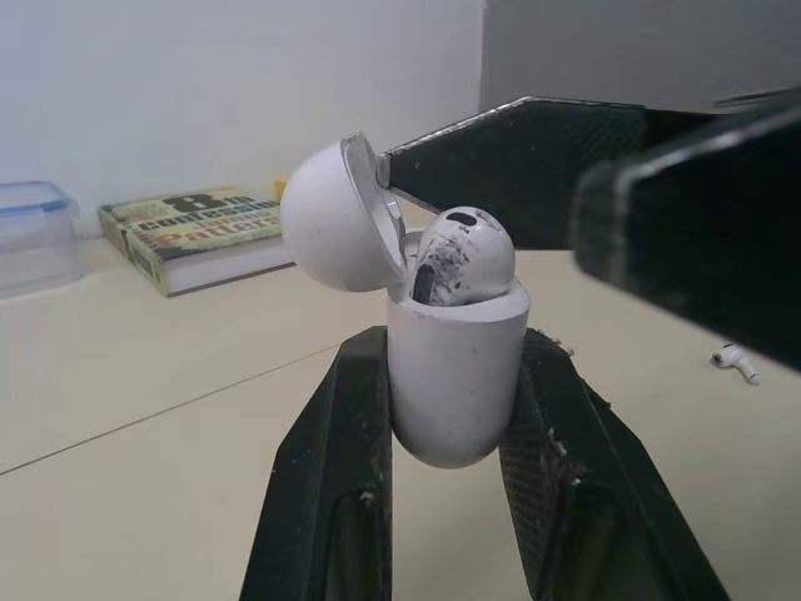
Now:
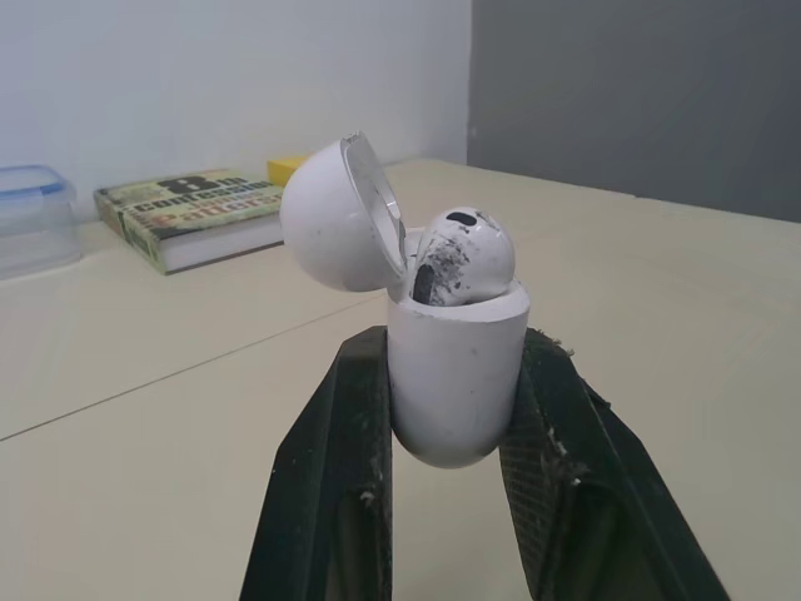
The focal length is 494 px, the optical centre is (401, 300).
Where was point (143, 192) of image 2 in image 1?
[148, 209]
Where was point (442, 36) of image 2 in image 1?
[453, 58]
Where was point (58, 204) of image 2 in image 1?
[60, 222]
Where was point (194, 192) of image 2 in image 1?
[200, 210]
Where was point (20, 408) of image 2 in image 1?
[8, 443]
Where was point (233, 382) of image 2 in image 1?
[237, 418]
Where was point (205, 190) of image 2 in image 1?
[212, 209]
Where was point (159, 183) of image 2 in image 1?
[165, 200]
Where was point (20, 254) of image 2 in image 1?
[19, 273]
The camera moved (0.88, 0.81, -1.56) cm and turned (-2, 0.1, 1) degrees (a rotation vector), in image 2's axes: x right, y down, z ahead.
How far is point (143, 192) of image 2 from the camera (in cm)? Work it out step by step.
In image 1: (148, 209)
Lens distortion: small
With the camera's turn undone = (148, 209) rotated by (2, -0.1, -1) degrees = (143, 195)
Parallax in y = 195 - 192 = 3 px, too small to triangulate
Depth: about 53.8 cm
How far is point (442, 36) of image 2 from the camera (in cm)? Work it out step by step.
In image 1: (453, 58)
Lens distortion: small
With the camera's turn undone = (453, 58) rotated by (2, -0.1, -1) degrees = (449, 35)
Parallax in x = 449 - 442 = 7 px, too small to triangulate
Depth: about 80.3 cm
